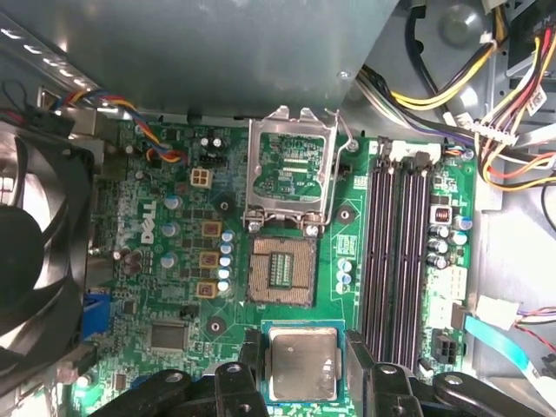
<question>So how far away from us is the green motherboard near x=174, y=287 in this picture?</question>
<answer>Around 0.212 meters.</answer>
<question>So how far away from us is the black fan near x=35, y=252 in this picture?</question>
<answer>Around 0.129 meters.</answer>
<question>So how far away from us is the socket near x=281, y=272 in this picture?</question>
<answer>Around 0.209 meters.</answer>
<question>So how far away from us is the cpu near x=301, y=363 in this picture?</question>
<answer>Around 0.154 meters.</answer>
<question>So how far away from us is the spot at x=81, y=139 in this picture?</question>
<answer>Around 0.186 meters.</answer>
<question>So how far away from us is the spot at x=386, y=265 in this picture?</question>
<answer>Around 0.209 meters.</answer>
